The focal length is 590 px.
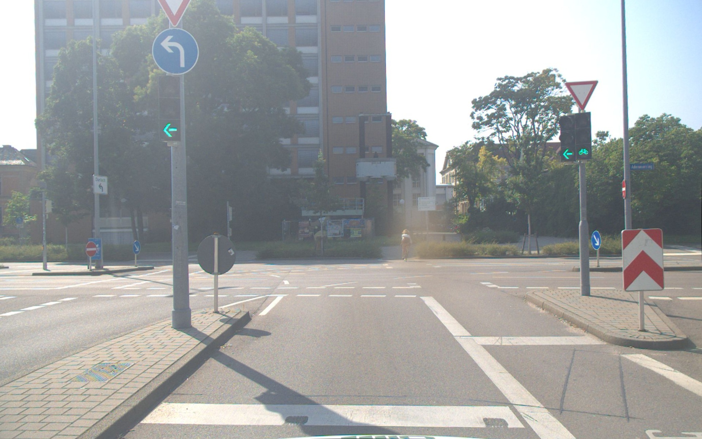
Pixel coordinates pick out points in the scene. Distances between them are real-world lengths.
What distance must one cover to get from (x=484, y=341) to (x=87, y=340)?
520 centimetres

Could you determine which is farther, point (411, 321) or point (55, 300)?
point (55, 300)

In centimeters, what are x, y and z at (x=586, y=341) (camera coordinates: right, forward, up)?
(295, 757, -153)

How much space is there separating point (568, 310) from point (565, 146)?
3.06 meters

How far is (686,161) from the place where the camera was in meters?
34.9

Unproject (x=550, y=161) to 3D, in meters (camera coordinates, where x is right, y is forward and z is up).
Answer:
(21.74, 66.25, 5.84)

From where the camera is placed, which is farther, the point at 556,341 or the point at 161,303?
the point at 161,303

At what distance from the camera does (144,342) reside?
280 inches

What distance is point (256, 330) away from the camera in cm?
839

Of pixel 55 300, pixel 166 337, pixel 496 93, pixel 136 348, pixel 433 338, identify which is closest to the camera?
pixel 136 348

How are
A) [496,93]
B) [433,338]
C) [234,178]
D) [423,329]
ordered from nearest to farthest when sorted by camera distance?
[433,338]
[423,329]
[234,178]
[496,93]

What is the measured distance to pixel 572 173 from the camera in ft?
135

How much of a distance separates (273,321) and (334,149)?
6539 cm

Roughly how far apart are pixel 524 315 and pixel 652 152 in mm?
31351

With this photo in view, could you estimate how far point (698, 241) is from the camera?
3742cm

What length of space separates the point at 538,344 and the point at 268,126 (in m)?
44.1

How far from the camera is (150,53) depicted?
7680 millimetres

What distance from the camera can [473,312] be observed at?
9836 mm

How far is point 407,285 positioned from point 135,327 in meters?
7.29

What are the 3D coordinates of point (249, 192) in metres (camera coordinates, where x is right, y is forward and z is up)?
(-9.10, 50.13, 1.89)

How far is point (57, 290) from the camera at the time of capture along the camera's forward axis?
1579 centimetres

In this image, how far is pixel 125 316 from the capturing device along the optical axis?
9979 millimetres

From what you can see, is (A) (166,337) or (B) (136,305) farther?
(B) (136,305)
